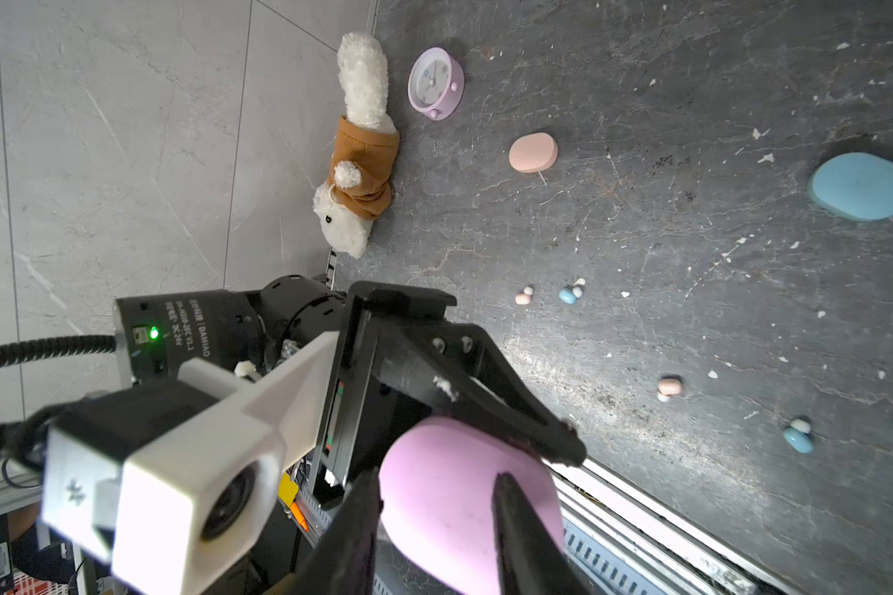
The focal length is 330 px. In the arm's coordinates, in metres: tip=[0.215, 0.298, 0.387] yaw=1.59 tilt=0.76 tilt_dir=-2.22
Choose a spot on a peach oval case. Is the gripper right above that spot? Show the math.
Peach oval case: at (532, 151)
Spot straight below the gripper: (443, 480)
Offset right in the picture: about -0.098 m, ignoring height (the point only appears right of the landing spot because of the viewpoint)
Offset up in the picture: about 0.216 m
Picture right, in the arm's axes = (cos(yaw), sin(yaw)) = (cos(1.59), sin(1.59)) = (-0.019, 1.000)
Picture up, in the arm's axes = (-sin(yaw), cos(yaw)) = (-1.000, -0.019)
Move = offset right * picture right + offset up * picture up = -0.098 * (-0.019, 1.000) + 0.216 * (-1.000, -0.019) = (-0.214, -0.102) m
Target = tip + move = (0.215, 0.298) + (-0.214, -0.102) = (0.001, 0.196) m
Distance to move = sqrt((-0.214)^2 + (-0.102)^2) = 0.237 m
Lined up (within 0.02 m)? 0.237 >= 0.02, so no
